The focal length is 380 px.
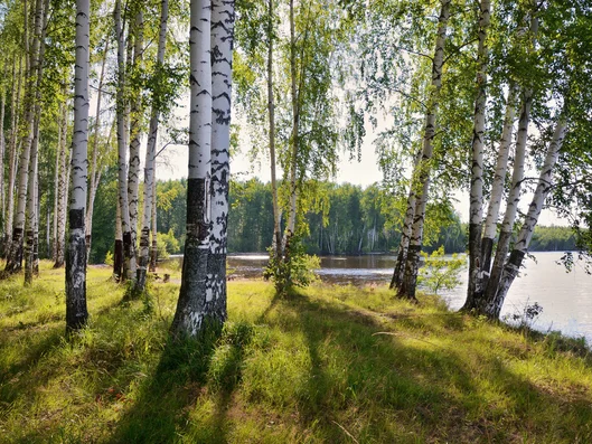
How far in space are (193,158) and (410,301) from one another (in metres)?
7.61

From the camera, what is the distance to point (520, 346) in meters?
6.27

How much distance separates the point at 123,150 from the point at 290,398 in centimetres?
813

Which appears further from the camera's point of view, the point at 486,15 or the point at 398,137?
the point at 398,137

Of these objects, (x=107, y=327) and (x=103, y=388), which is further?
(x=107, y=327)

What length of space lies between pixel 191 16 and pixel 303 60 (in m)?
8.89

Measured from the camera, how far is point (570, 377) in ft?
15.9

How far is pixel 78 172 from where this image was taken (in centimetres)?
562

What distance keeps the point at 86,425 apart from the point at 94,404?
1.32ft

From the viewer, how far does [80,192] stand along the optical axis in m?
5.62

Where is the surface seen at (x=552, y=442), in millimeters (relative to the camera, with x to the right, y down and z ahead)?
(2183, 1877, 3182)

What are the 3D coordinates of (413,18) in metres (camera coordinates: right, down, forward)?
(2.97, -5.14, 9.52)

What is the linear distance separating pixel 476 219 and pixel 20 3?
58.4 feet

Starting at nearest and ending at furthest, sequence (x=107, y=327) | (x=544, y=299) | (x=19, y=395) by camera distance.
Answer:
(x=19, y=395) → (x=107, y=327) → (x=544, y=299)

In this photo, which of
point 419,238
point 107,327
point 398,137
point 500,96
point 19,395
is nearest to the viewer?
point 19,395

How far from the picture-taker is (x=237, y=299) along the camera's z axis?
8500mm

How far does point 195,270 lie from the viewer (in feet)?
16.2

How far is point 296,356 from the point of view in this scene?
4493mm

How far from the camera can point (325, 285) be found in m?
13.7

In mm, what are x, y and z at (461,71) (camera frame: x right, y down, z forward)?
(3505, -3193, 7946)

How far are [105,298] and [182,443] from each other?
640 cm

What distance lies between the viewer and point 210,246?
203 inches

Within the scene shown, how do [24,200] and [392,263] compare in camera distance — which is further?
[392,263]
